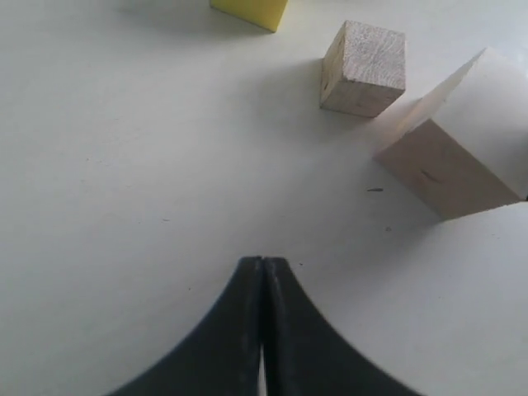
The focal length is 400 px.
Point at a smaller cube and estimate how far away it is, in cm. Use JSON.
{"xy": [365, 66], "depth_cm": 29.3}
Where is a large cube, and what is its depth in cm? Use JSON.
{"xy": [463, 148], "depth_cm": 25.6}
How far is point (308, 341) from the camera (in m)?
0.075
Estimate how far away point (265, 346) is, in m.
0.103
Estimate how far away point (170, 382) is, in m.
0.060
